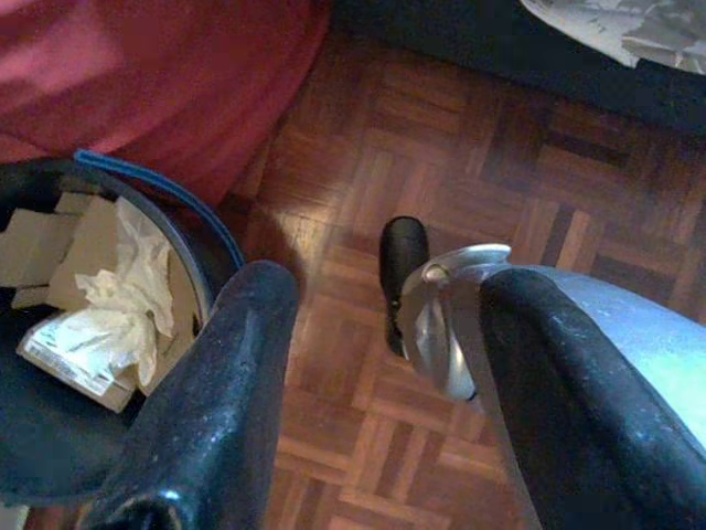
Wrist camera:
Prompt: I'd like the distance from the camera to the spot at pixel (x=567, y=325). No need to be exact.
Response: 72 mm

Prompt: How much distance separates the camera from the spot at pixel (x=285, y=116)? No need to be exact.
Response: 631 mm

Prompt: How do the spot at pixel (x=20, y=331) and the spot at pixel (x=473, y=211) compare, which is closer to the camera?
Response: The spot at pixel (x=20, y=331)

